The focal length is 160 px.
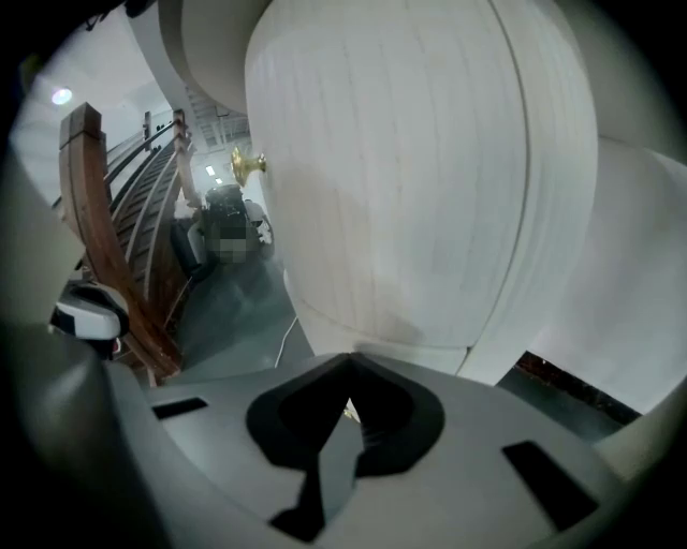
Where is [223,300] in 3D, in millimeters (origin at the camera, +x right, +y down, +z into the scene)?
(-1045, 233, 1157)

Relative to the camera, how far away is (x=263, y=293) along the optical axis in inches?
45.84

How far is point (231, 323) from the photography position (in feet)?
3.01

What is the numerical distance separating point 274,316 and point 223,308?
55.1 cm

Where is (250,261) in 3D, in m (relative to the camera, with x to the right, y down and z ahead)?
(-1.242, -0.155, 1.881)

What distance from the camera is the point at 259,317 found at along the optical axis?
925 mm

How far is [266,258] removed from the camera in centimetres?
183.5

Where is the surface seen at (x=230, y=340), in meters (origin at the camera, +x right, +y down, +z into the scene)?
(-0.694, 0.398, 0.790)

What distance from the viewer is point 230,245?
7.782ft

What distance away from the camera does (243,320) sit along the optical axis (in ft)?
3.05

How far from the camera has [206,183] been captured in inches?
134.17

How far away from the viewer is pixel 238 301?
3.659 ft

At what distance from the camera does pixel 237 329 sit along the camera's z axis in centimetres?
85.5
